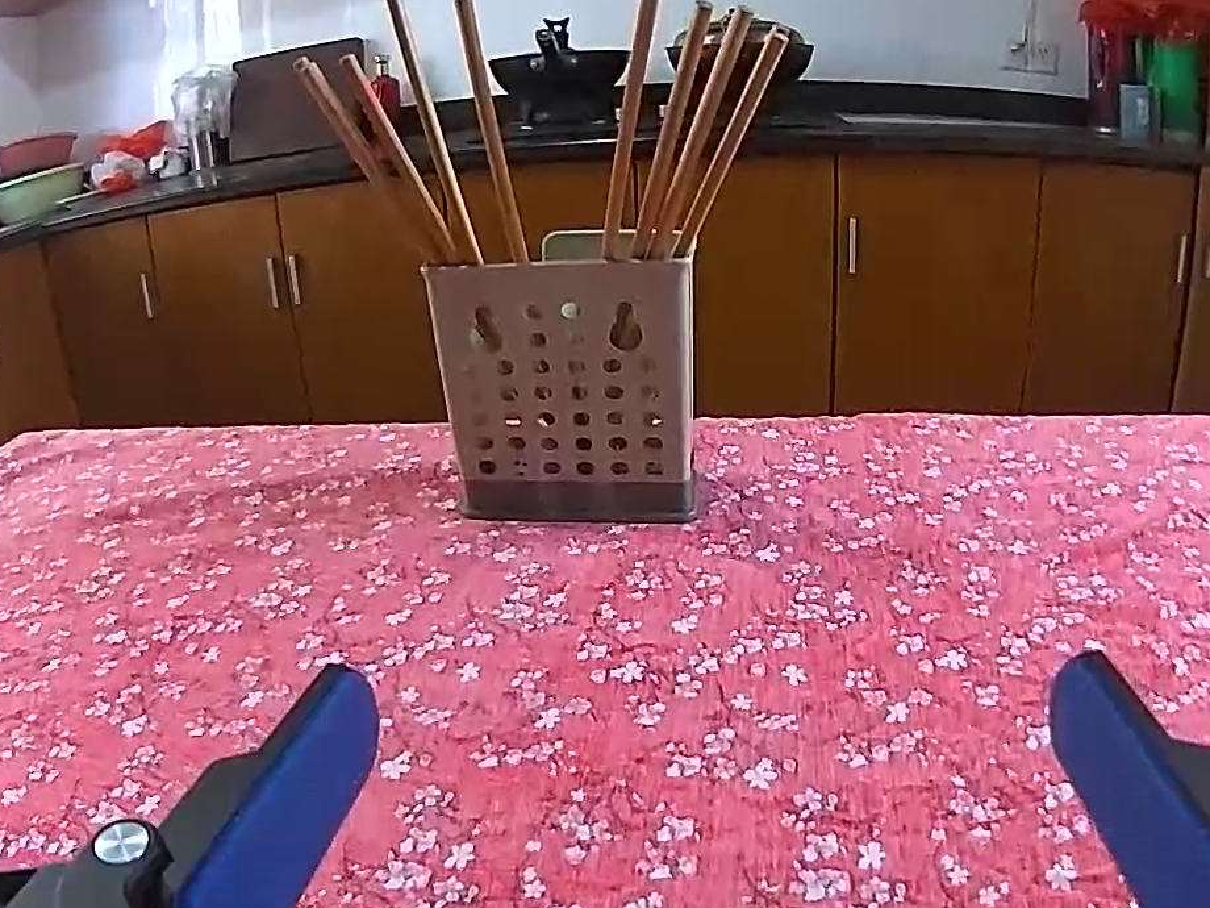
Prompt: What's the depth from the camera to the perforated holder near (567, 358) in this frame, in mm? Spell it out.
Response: three hundred ninety-five millimetres

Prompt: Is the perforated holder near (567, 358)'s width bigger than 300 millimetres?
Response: no

